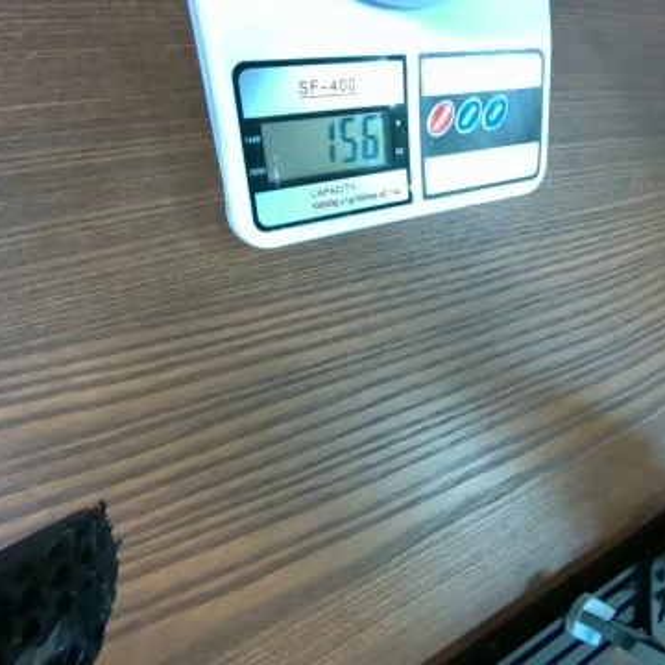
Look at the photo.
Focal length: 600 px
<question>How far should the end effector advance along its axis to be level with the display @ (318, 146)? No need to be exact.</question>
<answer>15cm</answer>
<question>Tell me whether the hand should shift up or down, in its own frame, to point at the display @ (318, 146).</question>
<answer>Up</answer>
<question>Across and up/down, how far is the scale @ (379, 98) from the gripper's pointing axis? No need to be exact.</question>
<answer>Left 1cm; up 5cm</answer>
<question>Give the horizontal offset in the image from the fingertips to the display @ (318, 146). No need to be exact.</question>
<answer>Left 3cm</answer>
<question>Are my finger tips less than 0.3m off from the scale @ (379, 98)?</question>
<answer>Yep</answer>
